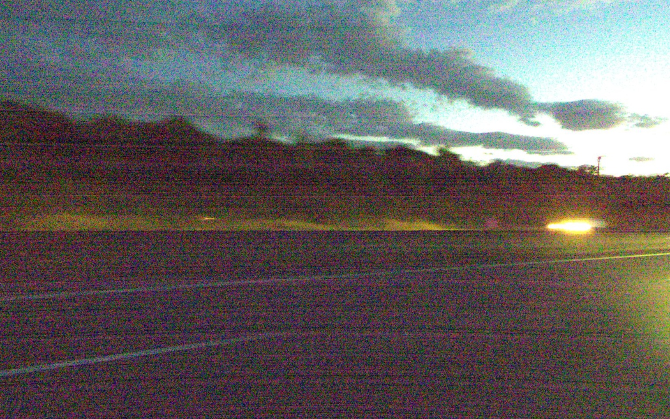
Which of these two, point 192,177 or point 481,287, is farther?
point 192,177

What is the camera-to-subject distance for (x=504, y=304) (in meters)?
6.90

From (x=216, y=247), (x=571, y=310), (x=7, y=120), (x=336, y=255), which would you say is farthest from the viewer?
(x=7, y=120)

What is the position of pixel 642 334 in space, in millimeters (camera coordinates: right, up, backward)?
(4040, -1584, -5284)

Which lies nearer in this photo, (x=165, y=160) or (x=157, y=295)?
(x=157, y=295)

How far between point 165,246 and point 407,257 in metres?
7.05

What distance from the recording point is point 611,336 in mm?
5195

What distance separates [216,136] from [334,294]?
31474mm

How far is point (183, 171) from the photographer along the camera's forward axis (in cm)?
3357

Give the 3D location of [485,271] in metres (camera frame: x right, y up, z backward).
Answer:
(4.04, -1.61, -10.85)

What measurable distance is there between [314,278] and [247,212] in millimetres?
23942

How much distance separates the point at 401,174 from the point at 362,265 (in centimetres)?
3464

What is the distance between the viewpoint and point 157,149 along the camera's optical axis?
109 ft

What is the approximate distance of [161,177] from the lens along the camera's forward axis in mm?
32904

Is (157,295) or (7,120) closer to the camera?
(157,295)

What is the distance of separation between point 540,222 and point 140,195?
43910 millimetres

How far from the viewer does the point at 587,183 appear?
6665 cm

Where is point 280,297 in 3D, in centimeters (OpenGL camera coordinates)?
(-95, -147, -702)

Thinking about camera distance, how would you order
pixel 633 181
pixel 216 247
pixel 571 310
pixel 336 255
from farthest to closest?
pixel 633 181 > pixel 336 255 > pixel 216 247 > pixel 571 310

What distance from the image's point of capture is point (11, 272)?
7707 millimetres

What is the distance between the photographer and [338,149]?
138 feet

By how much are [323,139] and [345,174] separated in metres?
4.72

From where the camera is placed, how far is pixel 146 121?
1348 inches
